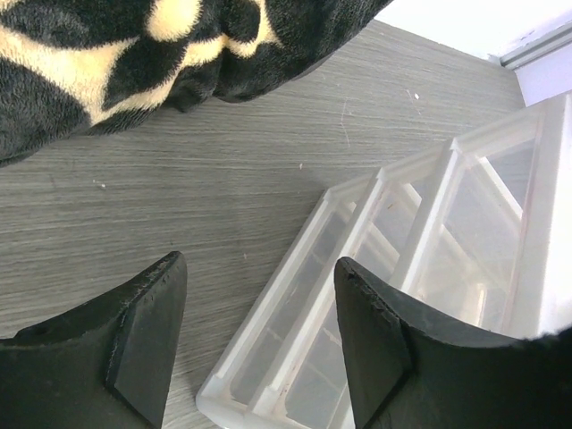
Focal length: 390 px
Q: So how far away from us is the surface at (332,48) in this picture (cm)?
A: About 20.7 centimeters from the camera.
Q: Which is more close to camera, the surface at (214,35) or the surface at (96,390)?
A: The surface at (96,390) is closer.
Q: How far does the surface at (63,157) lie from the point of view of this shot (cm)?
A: Its depth is about 24.6 centimeters.
